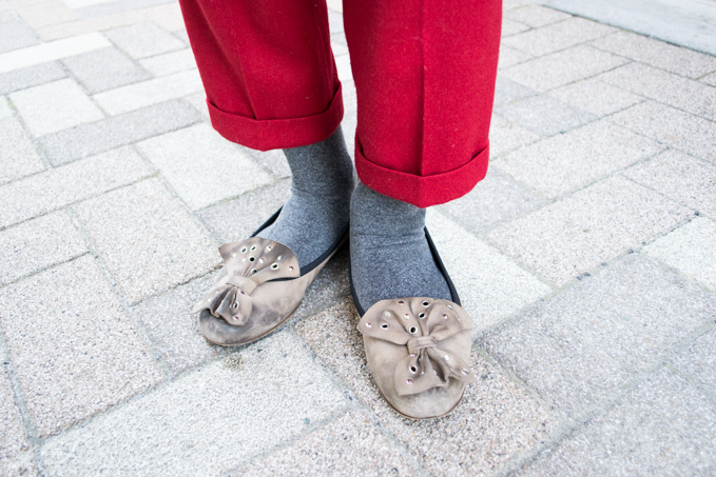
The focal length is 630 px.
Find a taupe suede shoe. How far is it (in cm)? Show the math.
Location: (419, 351)
Edges: (425, 231), (429, 418)
Span in pixels = √((429 − 425)² + (418 − 231)²) = 187 px
Real span ≈ 16.2 cm
Distance from the camera = focal length × real span / span in pixels = 630 × 16.2 / 187 = 54.6 cm
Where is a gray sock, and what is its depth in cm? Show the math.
Location: (315, 198)
Edges: (298, 263), (339, 127)
Span in pixels = √((339 − 298)² + (263 − 127)²) = 142 px
Real span ≈ 14.8 cm
Distance from the camera = focal length × real span / span in pixels = 630 × 14.8 / 142 = 65.7 cm
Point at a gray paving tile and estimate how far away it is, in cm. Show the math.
Location: (586, 229)
Edges: (506, 252), (685, 207)
Span in pixels = √((685 − 506)² + (252 − 207)²) = 185 px
Real span ≈ 21.5 cm
Distance from the camera = focal length × real span / span in pixels = 630 × 21.5 / 185 = 73.2 cm
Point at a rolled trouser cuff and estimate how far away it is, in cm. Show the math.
Location: (277, 127)
Edges: (214, 128), (340, 123)
Span in pixels = √((340 − 214)² + (128 − 123)²) = 126 px
Real span ≈ 11.3 cm
Distance from the camera = focal length × real span / span in pixels = 630 × 11.3 / 126 = 56.5 cm
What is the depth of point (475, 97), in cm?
47.8
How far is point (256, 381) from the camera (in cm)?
56.8
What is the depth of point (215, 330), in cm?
58.6
